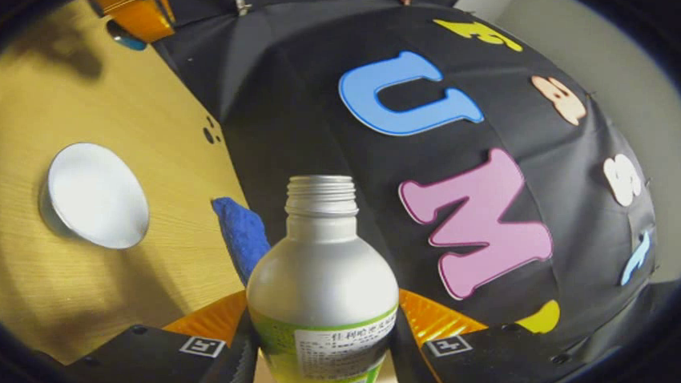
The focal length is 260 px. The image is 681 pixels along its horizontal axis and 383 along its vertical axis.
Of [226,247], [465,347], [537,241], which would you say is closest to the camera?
[465,347]

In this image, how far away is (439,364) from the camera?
61 millimetres

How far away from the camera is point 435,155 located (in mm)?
535

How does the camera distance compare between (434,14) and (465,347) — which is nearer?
(465,347)

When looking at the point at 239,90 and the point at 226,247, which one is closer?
the point at 226,247

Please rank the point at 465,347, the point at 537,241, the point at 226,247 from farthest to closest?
the point at 537,241 → the point at 226,247 → the point at 465,347

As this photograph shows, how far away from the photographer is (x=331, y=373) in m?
0.086

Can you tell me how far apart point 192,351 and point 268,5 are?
0.690 meters

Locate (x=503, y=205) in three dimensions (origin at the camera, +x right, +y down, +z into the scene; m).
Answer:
(0.380, 0.035, 0.508)

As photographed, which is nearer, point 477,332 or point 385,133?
point 477,332

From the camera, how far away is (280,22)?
46.9cm

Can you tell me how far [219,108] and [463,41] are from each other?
692mm

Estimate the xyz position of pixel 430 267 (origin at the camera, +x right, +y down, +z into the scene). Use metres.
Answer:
(0.194, 0.181, 0.498)

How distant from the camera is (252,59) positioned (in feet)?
1.674

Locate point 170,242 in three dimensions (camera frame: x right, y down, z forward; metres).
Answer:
(-0.179, 0.061, 0.222)

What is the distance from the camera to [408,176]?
20.88 inches

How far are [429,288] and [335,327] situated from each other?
488 mm

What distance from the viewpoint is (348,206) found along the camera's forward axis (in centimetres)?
9.8

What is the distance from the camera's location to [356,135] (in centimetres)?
54.7

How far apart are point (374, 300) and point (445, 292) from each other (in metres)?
0.494

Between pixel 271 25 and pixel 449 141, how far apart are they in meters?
0.521

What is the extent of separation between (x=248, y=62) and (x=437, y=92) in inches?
18.03

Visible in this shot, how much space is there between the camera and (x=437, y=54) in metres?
0.533
